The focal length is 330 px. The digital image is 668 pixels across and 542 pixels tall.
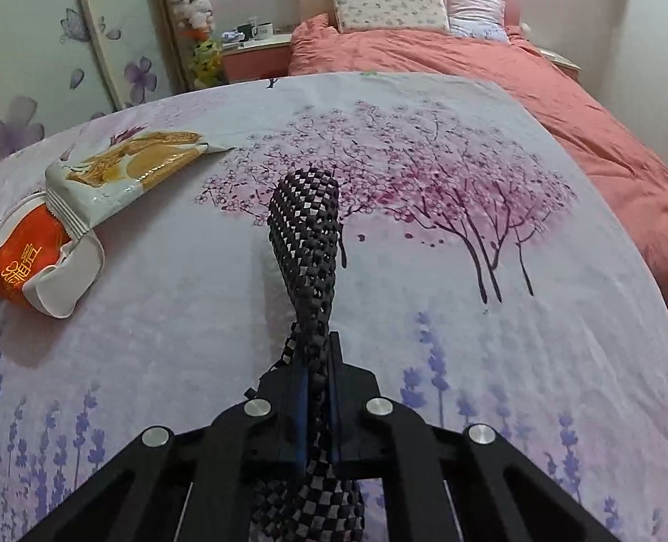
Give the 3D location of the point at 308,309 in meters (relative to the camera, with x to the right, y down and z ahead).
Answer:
(-0.008, 0.013, 0.106)

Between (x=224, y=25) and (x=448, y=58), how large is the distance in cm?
141.7

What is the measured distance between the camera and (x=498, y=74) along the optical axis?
42.28 inches

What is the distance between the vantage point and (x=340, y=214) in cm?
17.8

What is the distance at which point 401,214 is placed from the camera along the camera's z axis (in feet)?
0.582

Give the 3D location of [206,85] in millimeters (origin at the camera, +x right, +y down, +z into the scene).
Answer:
(-802, -1178, 1738)

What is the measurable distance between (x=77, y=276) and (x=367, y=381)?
0.520 feet

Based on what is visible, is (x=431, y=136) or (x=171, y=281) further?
(x=431, y=136)

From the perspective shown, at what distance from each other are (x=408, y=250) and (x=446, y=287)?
0.028 metres

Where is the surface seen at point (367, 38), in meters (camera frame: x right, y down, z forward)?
(0.178, -1.143, 1.324)

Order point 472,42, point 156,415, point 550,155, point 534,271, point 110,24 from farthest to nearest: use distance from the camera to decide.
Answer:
1. point 472,42
2. point 110,24
3. point 550,155
4. point 534,271
5. point 156,415

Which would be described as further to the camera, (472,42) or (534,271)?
(472,42)

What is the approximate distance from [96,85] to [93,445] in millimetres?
1594

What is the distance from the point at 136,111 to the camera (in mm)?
316

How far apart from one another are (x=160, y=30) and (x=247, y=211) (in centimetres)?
215.4

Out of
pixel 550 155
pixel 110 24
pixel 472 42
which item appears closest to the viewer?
pixel 550 155

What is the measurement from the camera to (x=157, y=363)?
0.415 feet

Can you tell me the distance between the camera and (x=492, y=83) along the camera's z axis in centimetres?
32.0

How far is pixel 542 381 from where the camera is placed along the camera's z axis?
0.114 metres

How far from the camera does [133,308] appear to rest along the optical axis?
144mm

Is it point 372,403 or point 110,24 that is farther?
point 110,24

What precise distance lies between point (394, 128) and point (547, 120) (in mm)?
949

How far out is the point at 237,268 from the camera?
158mm
